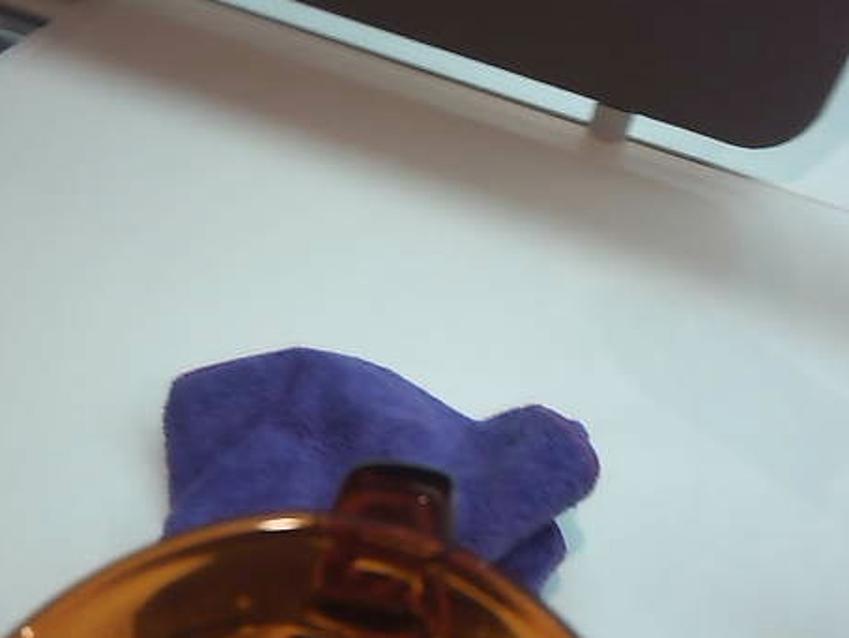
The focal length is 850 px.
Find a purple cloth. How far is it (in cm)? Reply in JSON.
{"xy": [270, 429], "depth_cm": 29.0}
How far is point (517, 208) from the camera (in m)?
0.444
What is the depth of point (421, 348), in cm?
37.1
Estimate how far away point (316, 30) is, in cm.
53.4
